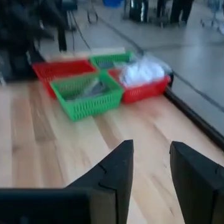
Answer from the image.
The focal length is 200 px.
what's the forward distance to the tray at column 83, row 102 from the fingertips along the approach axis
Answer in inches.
13.2 inches.

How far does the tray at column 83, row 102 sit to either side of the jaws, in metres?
Left: 0.120 metres.

